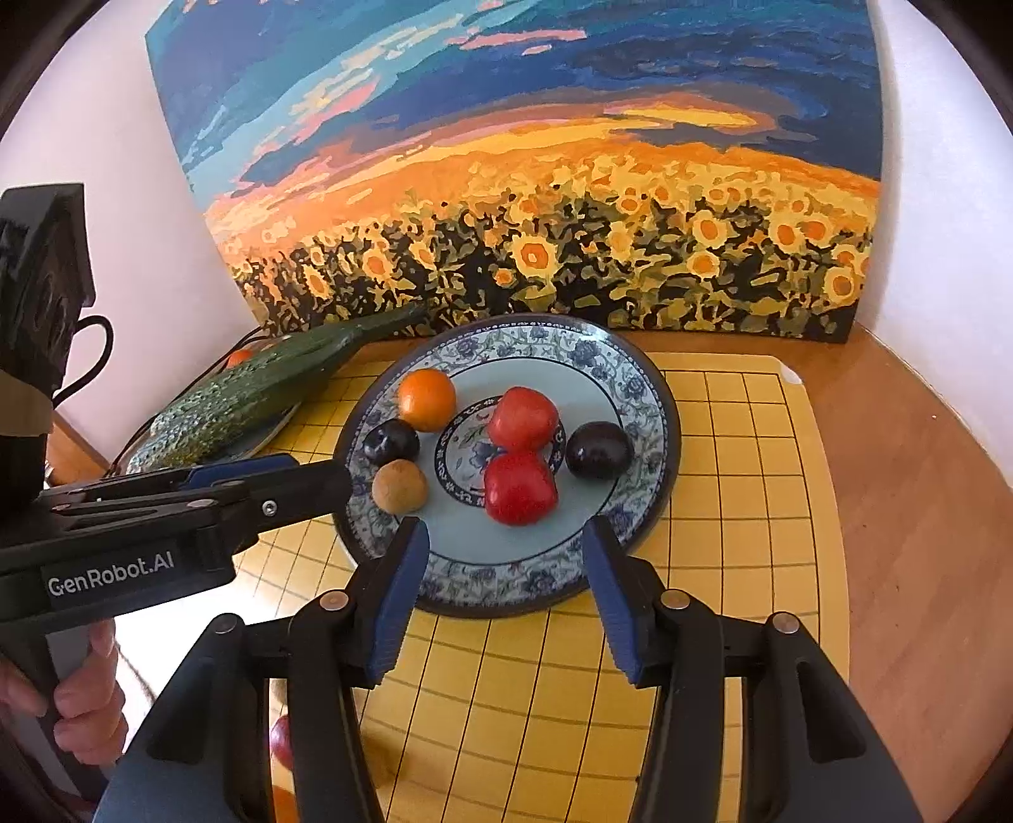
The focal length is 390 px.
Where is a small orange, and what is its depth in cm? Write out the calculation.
Location: (427, 398)
Edges: (427, 368), (427, 432)
Size in the image = 432 - 368 = 64 px
Actual size: about 3.3 cm
Depth = focal length * actual size / size in the image = 390 * 3.3 / 64 = 20.1 cm
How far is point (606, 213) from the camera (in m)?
0.186
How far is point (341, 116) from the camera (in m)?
0.162
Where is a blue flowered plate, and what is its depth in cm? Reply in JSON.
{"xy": [487, 570], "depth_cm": 15.5}
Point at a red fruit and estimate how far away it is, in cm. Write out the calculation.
Location: (522, 492)
Edges: (519, 451), (522, 524)
Size in the image = sqrt((522 - 519)^2 + (524 - 451)^2) = 73 px
Actual size: about 2.9 cm
Depth = focal length * actual size / size in the image = 390 * 2.9 / 73 = 15.5 cm
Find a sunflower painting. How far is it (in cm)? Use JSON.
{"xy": [652, 164], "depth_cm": 15.7}
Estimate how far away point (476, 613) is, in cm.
13.3
